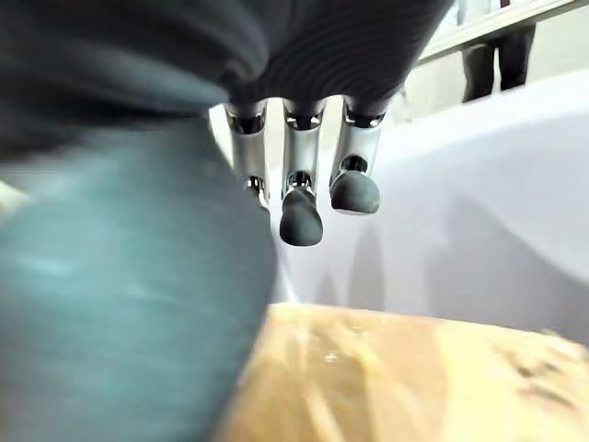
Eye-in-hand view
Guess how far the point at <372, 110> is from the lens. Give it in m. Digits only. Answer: 0.103
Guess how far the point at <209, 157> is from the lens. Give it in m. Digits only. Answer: 0.068
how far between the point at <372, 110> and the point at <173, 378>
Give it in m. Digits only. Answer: 0.103
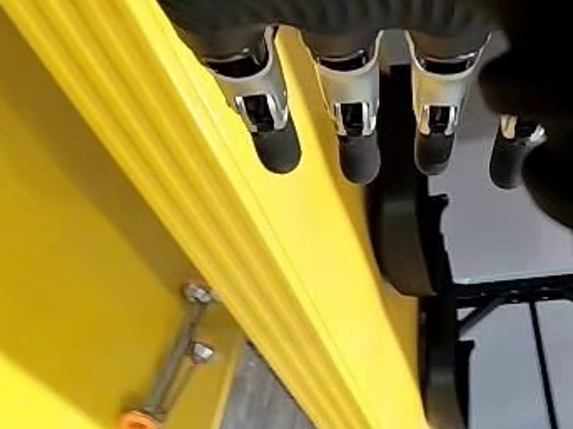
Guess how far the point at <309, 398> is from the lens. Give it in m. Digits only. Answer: 0.338
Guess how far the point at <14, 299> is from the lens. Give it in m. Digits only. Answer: 0.566
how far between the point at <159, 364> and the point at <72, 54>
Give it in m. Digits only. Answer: 0.575
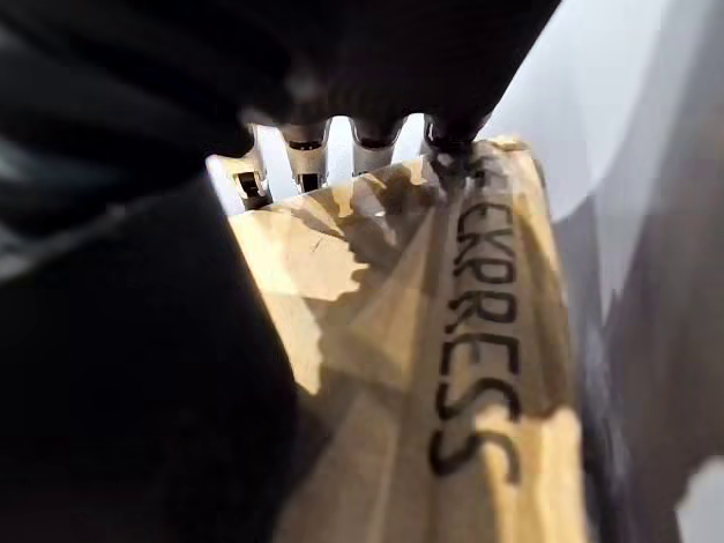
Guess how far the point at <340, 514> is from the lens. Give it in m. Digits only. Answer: 0.071
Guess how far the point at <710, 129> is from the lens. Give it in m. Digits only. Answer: 0.104
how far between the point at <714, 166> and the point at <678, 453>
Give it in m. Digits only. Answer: 0.076
